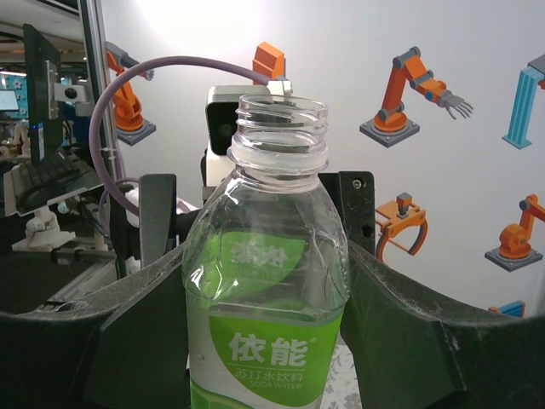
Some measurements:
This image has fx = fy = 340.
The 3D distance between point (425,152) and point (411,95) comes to 0.123 m.
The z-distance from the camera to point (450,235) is 0.765 m.
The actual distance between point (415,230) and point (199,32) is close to 0.641 m.
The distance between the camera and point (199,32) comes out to 0.689 m.
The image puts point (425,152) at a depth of 0.717 m.
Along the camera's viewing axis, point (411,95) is 0.687 m out.
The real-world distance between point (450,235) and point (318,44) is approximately 0.515 m.
